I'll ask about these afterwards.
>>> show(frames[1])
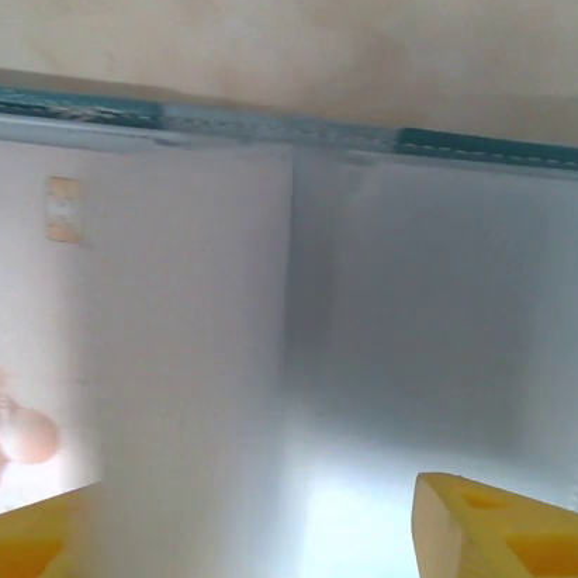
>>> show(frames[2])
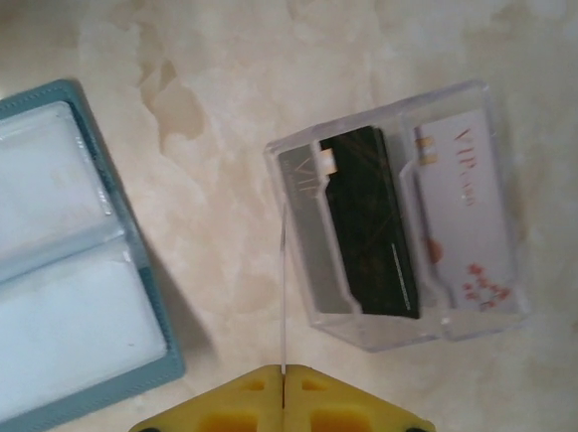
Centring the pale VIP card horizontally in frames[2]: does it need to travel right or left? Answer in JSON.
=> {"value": "left"}
